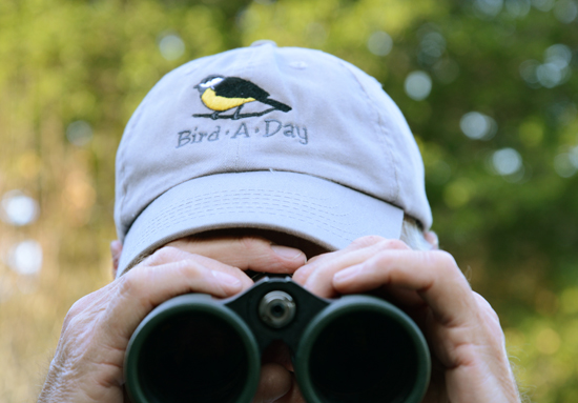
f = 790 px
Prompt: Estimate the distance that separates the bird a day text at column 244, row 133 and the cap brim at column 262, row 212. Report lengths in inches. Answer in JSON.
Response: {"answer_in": 2.1}

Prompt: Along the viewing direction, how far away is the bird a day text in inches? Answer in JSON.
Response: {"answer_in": 17.0}

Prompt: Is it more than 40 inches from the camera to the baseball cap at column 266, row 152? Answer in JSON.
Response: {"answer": false}

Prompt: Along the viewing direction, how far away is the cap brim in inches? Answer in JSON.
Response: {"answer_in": 15.8}

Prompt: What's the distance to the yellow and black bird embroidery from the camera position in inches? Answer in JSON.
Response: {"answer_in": 17.4}

